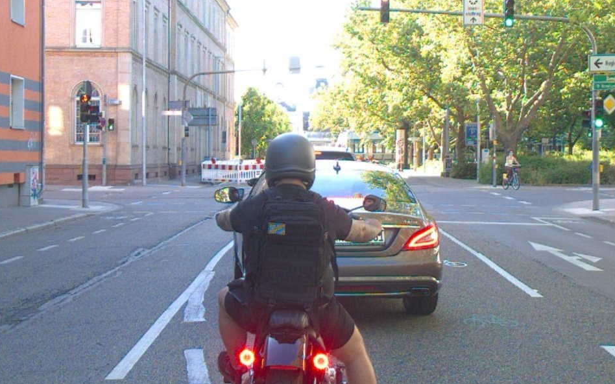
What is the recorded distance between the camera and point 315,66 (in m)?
51.6

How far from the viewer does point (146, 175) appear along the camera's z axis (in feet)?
160

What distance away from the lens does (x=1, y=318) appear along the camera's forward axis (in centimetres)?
1040

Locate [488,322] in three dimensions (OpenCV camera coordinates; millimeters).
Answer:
(1688, 1163, 9791)

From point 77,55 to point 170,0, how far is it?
13.0m

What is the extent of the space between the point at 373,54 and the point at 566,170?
2708cm

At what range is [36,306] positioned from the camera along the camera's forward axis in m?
11.1

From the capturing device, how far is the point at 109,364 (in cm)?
788

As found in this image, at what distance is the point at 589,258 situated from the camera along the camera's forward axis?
1618 centimetres

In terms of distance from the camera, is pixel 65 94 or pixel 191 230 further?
pixel 65 94

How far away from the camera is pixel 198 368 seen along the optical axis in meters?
7.66

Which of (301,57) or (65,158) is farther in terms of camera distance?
(301,57)

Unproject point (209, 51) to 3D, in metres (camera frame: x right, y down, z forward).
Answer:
(-7.28, -10.01, 78.18)

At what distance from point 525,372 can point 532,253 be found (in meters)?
9.31

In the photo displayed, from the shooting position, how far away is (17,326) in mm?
9813

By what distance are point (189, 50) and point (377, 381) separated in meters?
63.0

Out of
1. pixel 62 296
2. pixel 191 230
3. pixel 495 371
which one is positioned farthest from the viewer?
pixel 191 230

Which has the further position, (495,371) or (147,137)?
(147,137)

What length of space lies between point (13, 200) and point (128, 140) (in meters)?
19.3

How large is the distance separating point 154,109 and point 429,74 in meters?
22.0

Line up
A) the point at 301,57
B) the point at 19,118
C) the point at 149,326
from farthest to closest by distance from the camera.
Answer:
1. the point at 301,57
2. the point at 19,118
3. the point at 149,326

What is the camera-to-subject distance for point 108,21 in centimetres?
4827

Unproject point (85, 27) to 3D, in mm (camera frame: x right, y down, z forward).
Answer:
(-10337, -7306, 48904)
